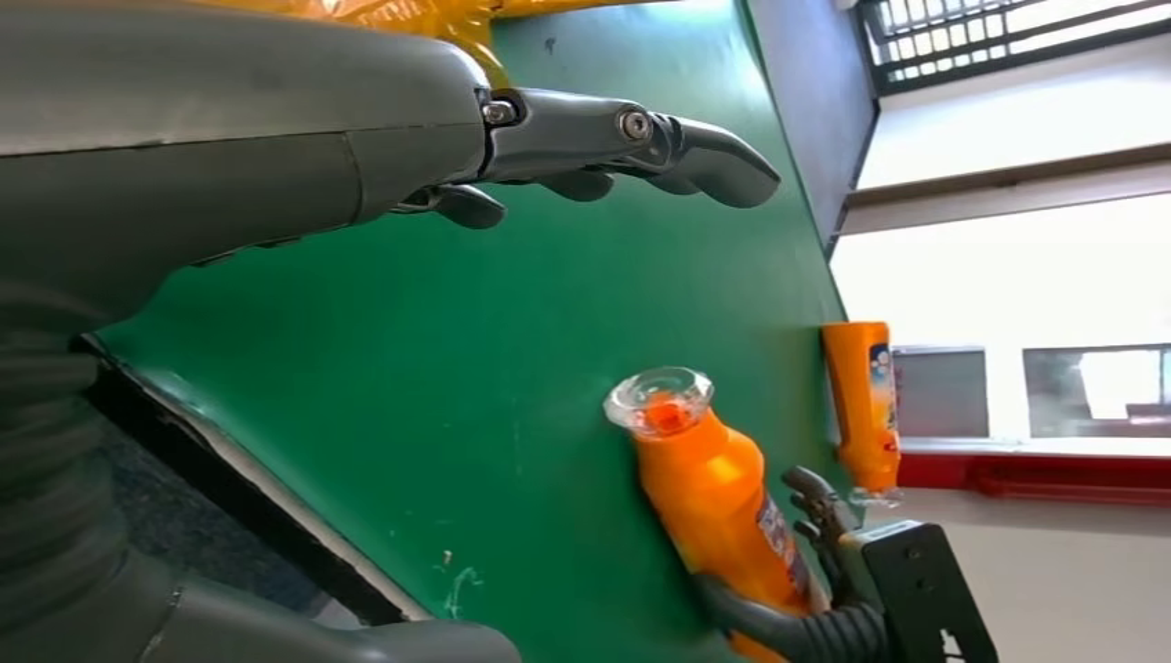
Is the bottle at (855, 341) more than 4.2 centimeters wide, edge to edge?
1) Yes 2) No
1)

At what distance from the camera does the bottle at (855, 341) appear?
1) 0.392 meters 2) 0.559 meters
2)

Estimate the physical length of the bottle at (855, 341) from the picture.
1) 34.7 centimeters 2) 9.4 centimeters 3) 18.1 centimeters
3)

